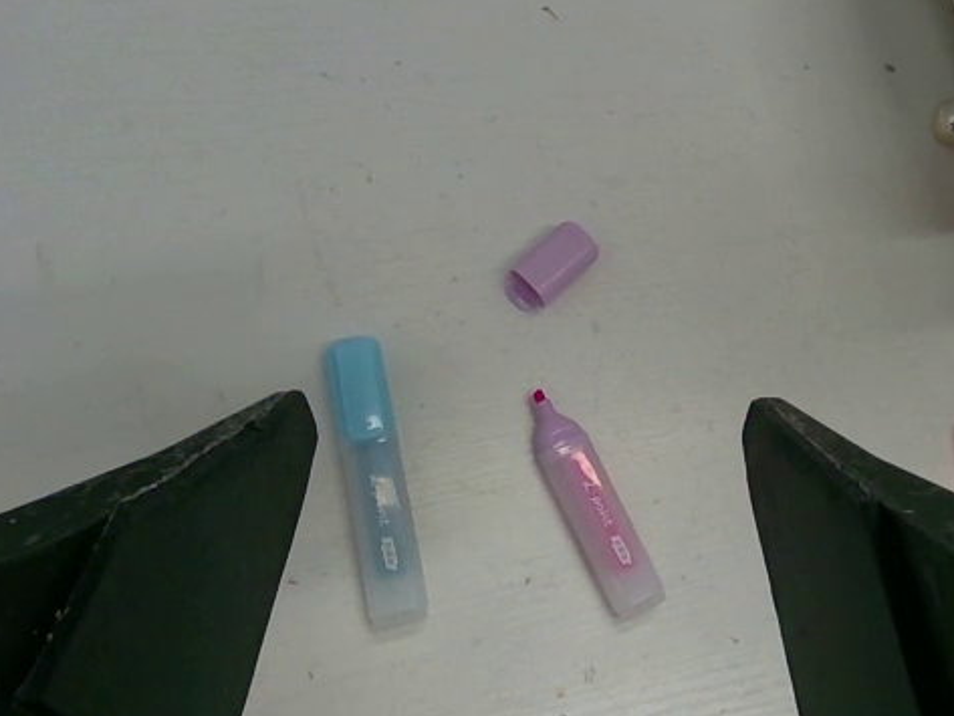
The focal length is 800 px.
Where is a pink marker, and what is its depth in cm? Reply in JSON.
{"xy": [571, 466], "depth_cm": 33.9}
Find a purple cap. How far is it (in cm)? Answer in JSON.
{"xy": [565, 255], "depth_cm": 36.4}
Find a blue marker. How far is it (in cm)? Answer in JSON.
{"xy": [388, 549], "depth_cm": 31.6}
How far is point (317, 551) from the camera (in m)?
0.32
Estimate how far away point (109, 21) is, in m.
0.37
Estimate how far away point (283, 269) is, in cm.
35.1
